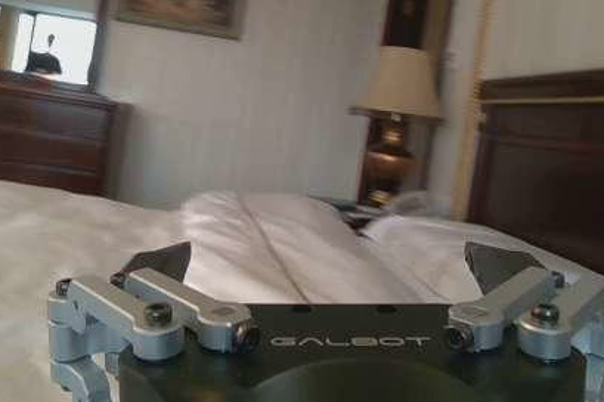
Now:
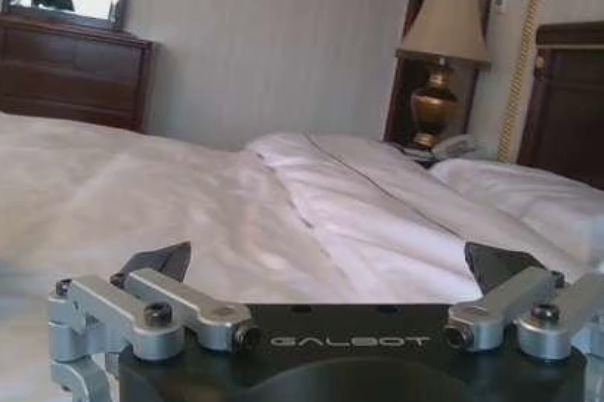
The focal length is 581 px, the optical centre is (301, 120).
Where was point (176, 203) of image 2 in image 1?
[49, 261]
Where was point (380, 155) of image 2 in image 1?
[303, 213]
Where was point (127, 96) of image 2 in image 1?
[93, 157]
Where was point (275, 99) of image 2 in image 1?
[246, 158]
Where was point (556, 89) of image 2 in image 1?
[497, 144]
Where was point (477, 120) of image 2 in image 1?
[434, 176]
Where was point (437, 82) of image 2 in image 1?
[392, 138]
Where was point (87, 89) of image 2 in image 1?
[53, 150]
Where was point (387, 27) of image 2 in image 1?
[354, 86]
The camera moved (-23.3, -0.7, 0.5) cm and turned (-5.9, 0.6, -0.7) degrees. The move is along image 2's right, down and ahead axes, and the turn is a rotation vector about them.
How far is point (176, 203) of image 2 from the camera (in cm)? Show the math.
Match in image 1: (49, 261)
Lens distortion: small
Corrected for the turn = (49, 261) rotated by (5.9, -0.6, 0.7) degrees = (45, 196)
Shift in x = 45 − 176 = -131 px
Pixels from centre = 45 − 301 = -256 px
Depth = (focal length × move right − pixels from centre × move ahead) / shift = (581 × (-23.3) − (-256) × 0.5) / (-131) = (-13537.3 − (-128)) / (-131) = -13409.3 / (-131) = 102.4 cm
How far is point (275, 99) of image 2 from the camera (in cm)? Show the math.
Match in image 1: (246, 158)
Lens distortion: small
Corrected for the turn = (246, 158) rotated by (5.9, -0.6, 0.7) degrees = (240, 97)
Shift in x = 240 − 275 = -35 px
Pixels from centre = 240 − 301 = -61 px
Depth = (focal length × move right − pixels from centre × move ahead) / shift = (581 × (-23.3) − (-61) × 0.5) / (-35) = (-13537.3 − (-30.5)) / (-35) = -13506.8 / (-35) = 385.9 cm
